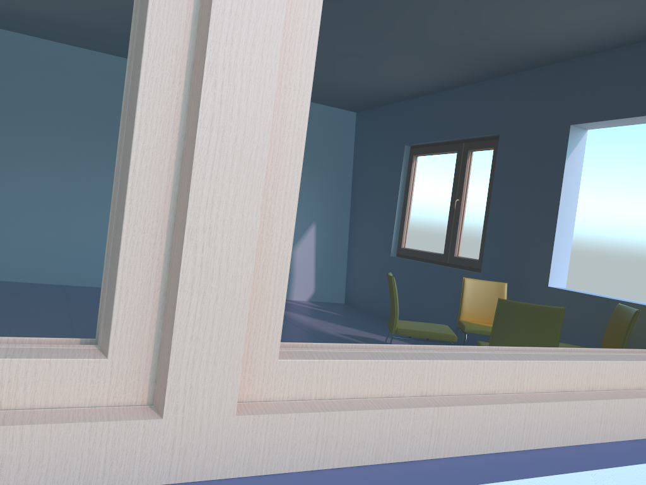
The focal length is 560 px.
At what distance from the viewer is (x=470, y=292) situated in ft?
14.3

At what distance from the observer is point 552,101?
14.8 ft

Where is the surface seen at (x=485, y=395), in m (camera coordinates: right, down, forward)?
(0.21, 0.20, 0.72)

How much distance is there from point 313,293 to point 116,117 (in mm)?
3055

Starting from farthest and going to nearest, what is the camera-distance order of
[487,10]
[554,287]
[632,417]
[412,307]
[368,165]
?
[368,165] > [412,307] > [554,287] > [487,10] > [632,417]

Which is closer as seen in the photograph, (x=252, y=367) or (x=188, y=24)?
(x=188, y=24)

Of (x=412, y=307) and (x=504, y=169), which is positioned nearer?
(x=504, y=169)

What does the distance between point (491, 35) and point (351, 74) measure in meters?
1.79

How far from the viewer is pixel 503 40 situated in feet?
13.7

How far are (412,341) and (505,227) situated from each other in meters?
1.34

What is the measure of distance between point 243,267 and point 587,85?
14.5ft

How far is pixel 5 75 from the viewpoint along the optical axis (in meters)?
5.57

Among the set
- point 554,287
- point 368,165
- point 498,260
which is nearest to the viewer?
point 554,287

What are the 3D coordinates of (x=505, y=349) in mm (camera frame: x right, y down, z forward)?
(258, 152, 794)

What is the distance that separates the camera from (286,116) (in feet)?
1.86

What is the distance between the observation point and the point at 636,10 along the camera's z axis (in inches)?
134

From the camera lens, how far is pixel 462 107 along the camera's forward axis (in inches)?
217

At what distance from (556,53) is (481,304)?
201cm

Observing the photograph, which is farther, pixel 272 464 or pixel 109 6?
pixel 109 6

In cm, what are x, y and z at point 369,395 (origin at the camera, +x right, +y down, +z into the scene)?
(5, 17, 64)

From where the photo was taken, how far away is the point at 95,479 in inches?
19.3

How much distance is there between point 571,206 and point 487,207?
853mm

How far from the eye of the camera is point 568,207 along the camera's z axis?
4.41 meters
